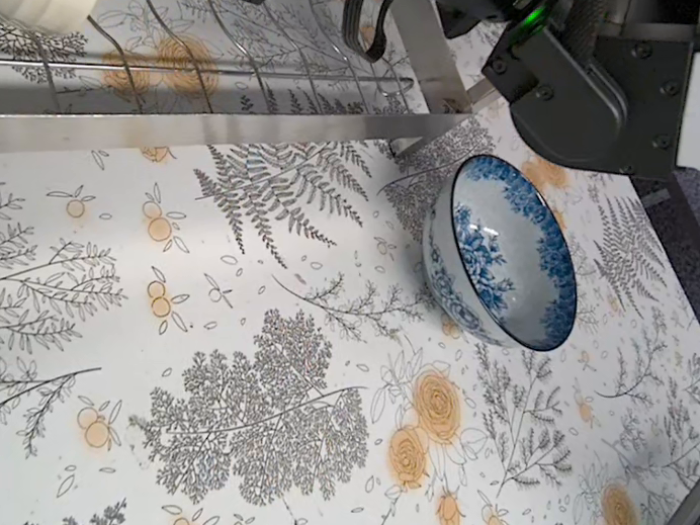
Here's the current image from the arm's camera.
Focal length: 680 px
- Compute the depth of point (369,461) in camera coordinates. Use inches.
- 14.9 in
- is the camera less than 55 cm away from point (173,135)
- yes
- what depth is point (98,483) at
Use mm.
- 278 mm
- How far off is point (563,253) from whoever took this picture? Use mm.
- 473 mm
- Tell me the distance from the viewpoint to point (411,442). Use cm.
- 40.4 cm
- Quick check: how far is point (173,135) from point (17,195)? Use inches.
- 2.9 in
